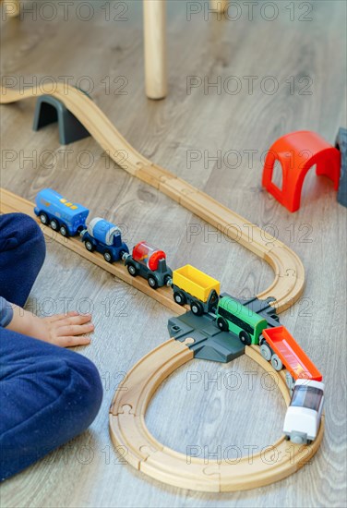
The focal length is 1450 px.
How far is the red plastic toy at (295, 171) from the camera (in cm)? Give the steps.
Edges: (296, 131), (296, 211)
Physical span ≈ 12.8 cm
Span in pixels = 211 − 131 = 80 px
Distance = focal length × physical span ÷ span in pixels = 1450 × 12.8 ÷ 80 = 232.0 cm
